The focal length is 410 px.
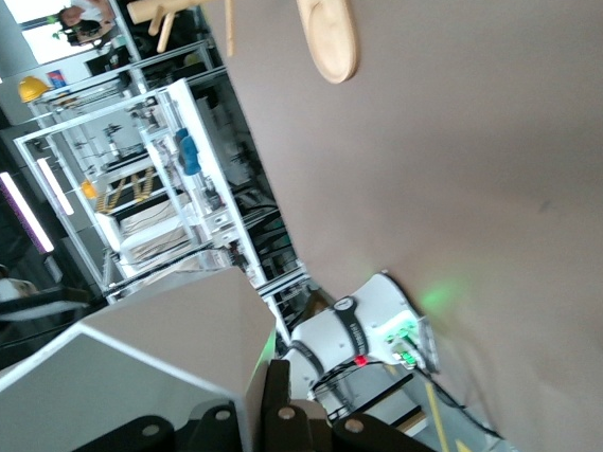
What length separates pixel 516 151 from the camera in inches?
18.09

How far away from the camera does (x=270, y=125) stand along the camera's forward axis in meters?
1.215

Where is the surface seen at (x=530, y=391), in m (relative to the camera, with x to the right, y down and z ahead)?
(0.348, 0.252, 0.623)

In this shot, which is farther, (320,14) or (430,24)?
(320,14)

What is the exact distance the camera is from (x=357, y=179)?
846 millimetres

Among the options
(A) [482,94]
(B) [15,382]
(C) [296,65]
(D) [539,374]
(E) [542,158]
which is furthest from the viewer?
(C) [296,65]

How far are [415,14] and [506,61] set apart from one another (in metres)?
0.142

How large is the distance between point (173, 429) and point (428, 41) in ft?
1.718

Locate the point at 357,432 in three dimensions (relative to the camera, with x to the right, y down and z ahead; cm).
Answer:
(1.4, 5.4, 10.5)

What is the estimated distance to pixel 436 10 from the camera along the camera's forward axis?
477 millimetres

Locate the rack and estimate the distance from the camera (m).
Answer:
(320, 19), 0.679 m

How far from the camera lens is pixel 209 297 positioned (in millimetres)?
175

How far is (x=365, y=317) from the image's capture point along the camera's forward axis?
88.6cm

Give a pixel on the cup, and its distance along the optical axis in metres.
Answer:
(121,382), 0.164 metres

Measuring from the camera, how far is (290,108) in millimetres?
1011

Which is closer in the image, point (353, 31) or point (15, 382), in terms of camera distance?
point (15, 382)

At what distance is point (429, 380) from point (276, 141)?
77.5 cm

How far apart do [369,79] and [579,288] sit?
0.415m

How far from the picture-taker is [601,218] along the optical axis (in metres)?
0.403
